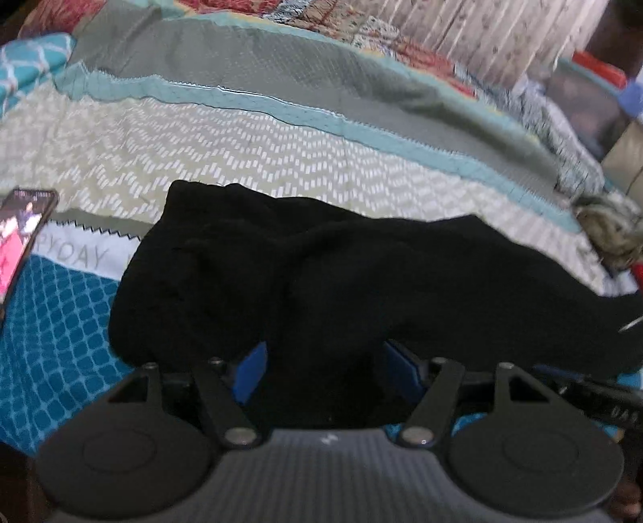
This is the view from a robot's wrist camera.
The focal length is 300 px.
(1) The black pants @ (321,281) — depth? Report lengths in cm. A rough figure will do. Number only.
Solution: 19
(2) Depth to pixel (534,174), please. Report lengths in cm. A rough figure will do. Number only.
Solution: 66
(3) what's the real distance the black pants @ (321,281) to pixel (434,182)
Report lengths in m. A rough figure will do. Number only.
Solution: 0.33
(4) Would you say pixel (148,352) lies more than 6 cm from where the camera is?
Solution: yes
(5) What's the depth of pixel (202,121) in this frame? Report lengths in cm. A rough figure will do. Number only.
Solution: 34
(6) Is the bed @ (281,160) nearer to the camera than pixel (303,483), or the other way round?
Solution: pixel (303,483)
